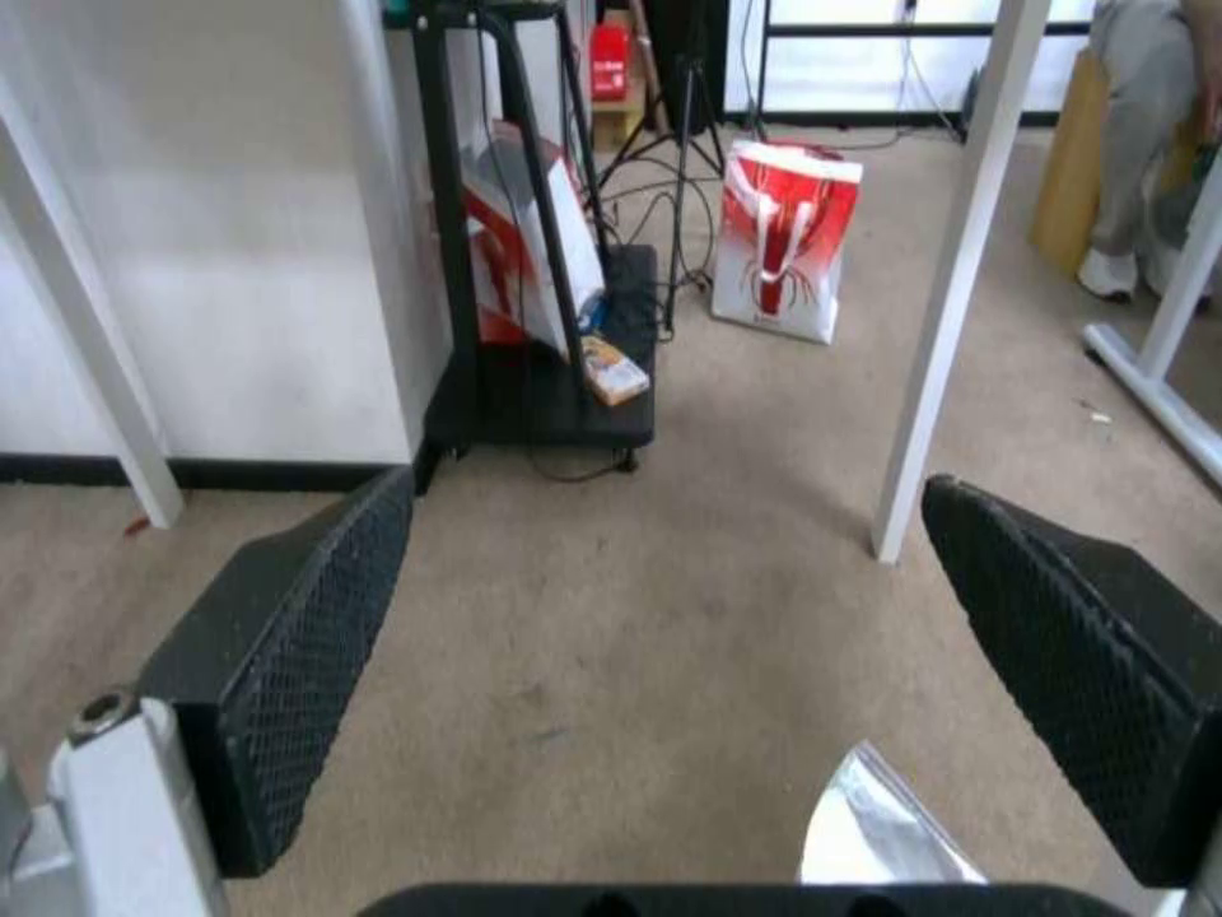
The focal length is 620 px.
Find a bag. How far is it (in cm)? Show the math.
Location: (791, 195)
Edges: (721, 227), (840, 248)
Size in the image = sqrt((840 - 721)**2 + (248 - 227)**2) = 121 px
Actual size ~ 26.3 cm
Distance = focal length * actual size / size in the image = 620 * 26.3 / 121 = 134.8 cm
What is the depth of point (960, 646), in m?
0.876
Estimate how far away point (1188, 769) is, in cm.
6.9
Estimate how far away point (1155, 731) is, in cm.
7.2
